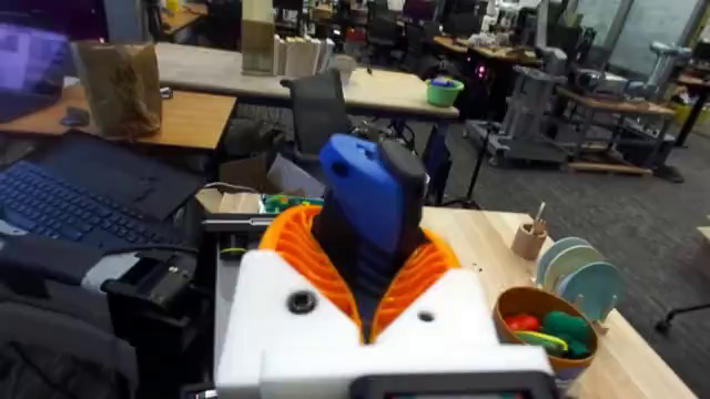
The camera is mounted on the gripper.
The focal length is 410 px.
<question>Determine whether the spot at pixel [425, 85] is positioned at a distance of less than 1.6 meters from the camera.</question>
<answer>nope</answer>
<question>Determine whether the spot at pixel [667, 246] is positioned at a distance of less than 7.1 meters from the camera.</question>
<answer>yep</answer>
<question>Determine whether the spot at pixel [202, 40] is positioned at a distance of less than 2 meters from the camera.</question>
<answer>nope</answer>
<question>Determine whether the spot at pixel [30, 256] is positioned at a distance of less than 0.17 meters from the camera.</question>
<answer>nope</answer>
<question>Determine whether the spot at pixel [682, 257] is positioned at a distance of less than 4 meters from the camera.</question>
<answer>yep</answer>
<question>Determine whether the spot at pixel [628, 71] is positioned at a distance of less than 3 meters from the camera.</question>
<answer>nope</answer>
